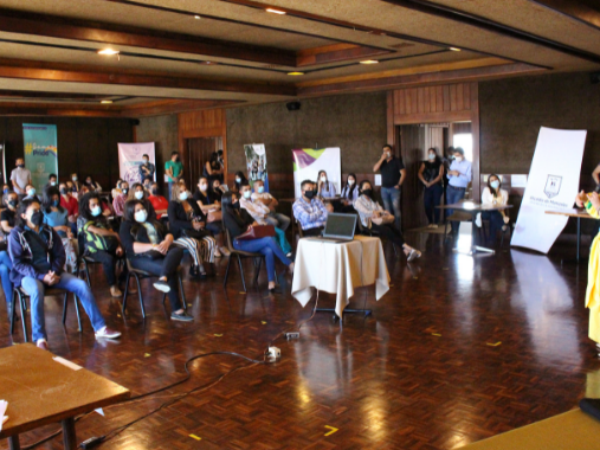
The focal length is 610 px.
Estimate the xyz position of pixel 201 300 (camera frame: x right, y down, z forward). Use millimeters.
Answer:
(-1104, 846, 6952)

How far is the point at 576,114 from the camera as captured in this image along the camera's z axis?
988cm

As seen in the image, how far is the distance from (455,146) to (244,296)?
1029cm

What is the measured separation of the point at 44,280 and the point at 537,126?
8.24 meters

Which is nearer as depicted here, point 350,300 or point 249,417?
point 249,417

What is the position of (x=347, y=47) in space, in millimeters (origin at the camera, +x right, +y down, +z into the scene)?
(681, -2540, 8805)

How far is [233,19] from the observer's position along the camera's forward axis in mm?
5934

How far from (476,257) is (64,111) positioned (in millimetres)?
11740

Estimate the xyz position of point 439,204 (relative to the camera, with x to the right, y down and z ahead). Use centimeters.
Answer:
(294, -44, 1284)

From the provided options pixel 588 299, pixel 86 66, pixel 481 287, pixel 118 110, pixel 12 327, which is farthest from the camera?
pixel 118 110

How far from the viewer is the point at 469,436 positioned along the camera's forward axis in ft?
11.1

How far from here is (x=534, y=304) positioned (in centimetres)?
619

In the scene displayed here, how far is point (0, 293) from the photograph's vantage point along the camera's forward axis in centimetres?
784

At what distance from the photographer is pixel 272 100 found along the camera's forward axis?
532 inches

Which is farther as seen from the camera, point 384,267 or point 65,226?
point 65,226

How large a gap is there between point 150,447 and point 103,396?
1333mm

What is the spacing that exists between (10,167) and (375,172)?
9.56 metres

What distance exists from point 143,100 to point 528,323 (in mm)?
11965

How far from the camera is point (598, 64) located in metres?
8.93

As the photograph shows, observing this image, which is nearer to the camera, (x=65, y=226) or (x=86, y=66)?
(x=65, y=226)

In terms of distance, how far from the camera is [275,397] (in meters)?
4.09

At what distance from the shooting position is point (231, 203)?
300 inches

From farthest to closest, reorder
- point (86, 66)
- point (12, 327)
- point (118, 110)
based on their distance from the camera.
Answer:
point (118, 110)
point (86, 66)
point (12, 327)
